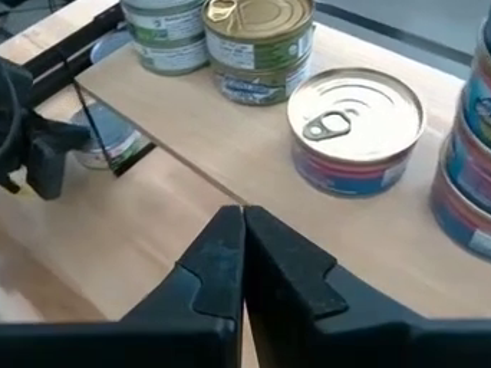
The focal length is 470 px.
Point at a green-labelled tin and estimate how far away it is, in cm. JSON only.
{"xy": [259, 13], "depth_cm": 35.5}
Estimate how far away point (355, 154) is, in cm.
28.8
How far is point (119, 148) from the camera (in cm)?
56.6
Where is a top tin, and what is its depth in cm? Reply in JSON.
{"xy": [355, 109], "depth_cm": 31.1}
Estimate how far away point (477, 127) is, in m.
0.224
